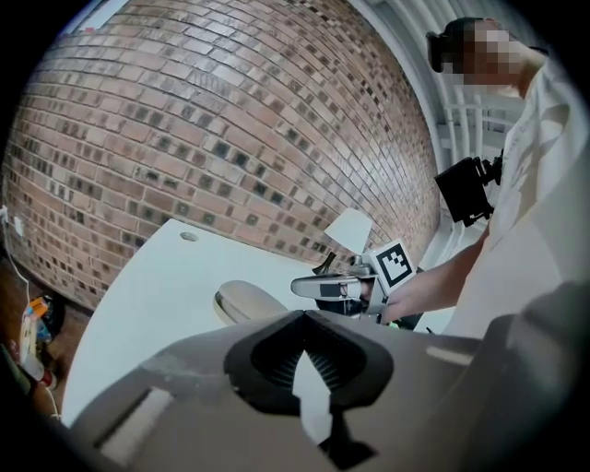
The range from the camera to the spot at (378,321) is 19 centimeters.
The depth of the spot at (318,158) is 55 centimeters.
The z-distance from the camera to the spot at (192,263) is 29 centimeters.
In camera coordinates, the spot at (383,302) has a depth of 17 centimeters.
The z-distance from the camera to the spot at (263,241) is 60 centimeters.
